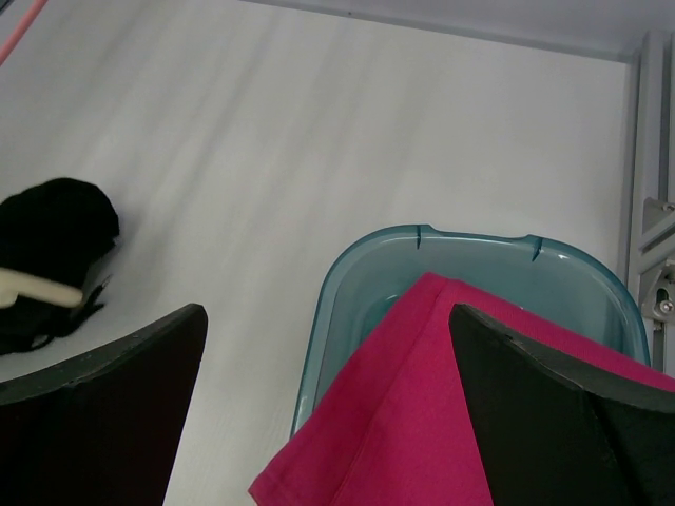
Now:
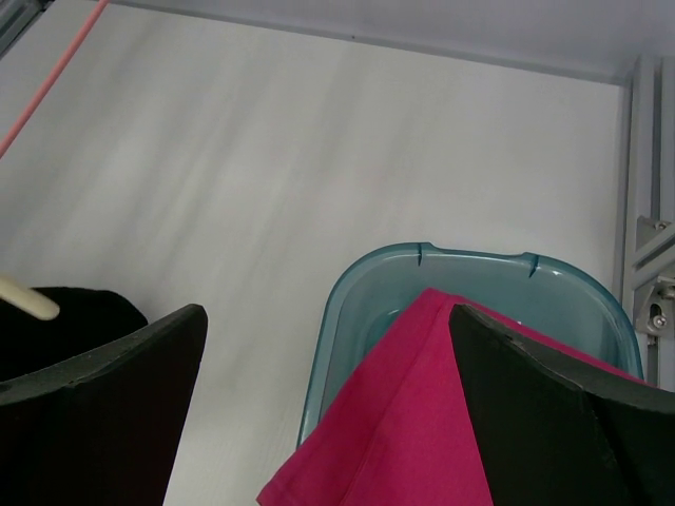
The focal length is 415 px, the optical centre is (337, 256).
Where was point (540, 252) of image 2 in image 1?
[544, 234]
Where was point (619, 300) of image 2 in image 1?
[625, 284]
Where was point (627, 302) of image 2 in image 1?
[632, 286]
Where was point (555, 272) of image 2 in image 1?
[560, 255]
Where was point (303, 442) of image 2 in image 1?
[297, 431]
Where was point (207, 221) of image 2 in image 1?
[198, 204]
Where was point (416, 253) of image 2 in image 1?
[414, 236]
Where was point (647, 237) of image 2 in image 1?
[654, 220]
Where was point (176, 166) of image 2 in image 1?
[166, 147]
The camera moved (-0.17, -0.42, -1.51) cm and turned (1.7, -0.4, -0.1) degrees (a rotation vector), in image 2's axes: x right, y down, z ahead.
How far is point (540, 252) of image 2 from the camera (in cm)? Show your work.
Match in image 1: (544, 234)
Lens distortion: small
Without the rotation = (544, 234) rotated by (-1.7, 0.4, 0.1) degrees = (547, 247)
Shift in x = 547 - 540 = 7 px, too small to triangulate
Estimated depth ~ 44.6 cm
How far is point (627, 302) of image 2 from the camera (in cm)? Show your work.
Match in image 1: (632, 286)
Lens distortion: small
Without the rotation = (632, 286) rotated by (-1.7, 0.4, 0.1) degrees = (637, 299)
Shift in x = 637 - 627 = 10 px
Pixels from centre = 637 - 337 = 300 px
Depth = (focal length * move right - pixels from centre * move ahead) / shift = (415 * (-0.17) - 300 * (-1.51)) / 10 = (-70.55 - (-453)) / 10 = 382.45 / 10 = 38.2 cm
